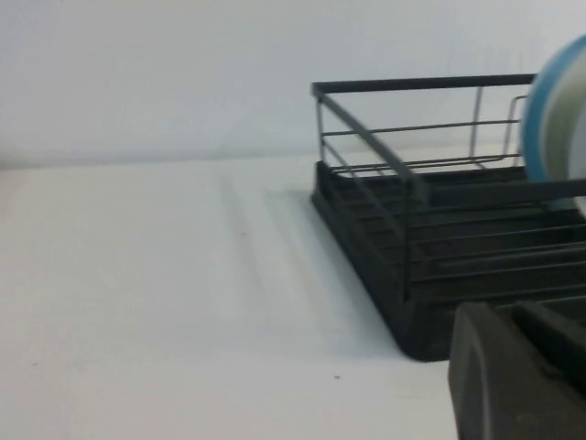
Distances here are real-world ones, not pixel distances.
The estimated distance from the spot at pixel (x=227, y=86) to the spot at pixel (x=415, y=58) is 9.8 in.
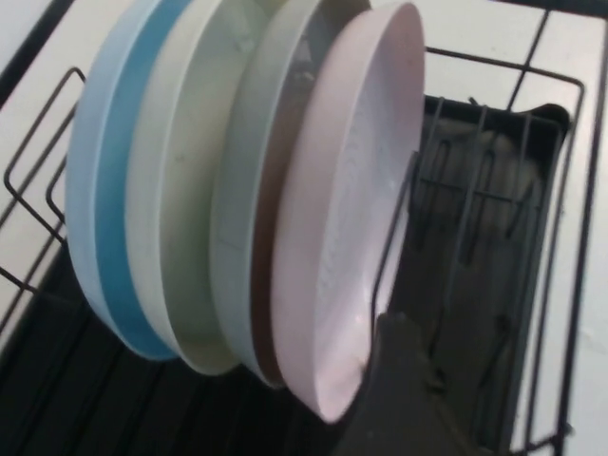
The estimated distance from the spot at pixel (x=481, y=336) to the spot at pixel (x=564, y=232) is 3.7 in.
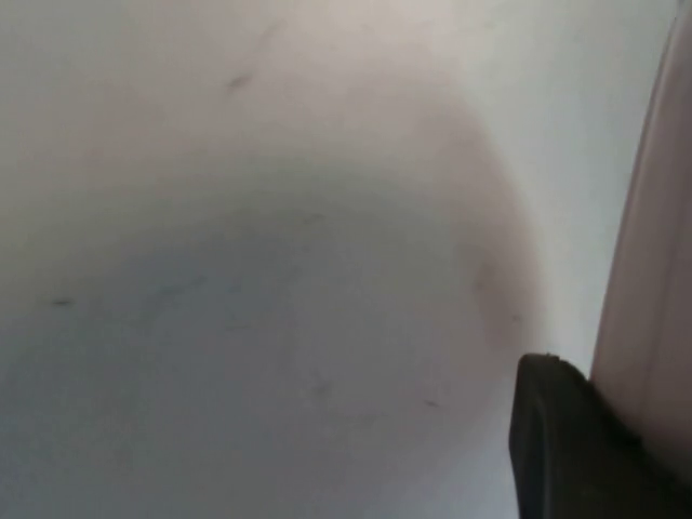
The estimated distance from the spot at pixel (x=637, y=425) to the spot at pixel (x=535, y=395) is 0.6 in.
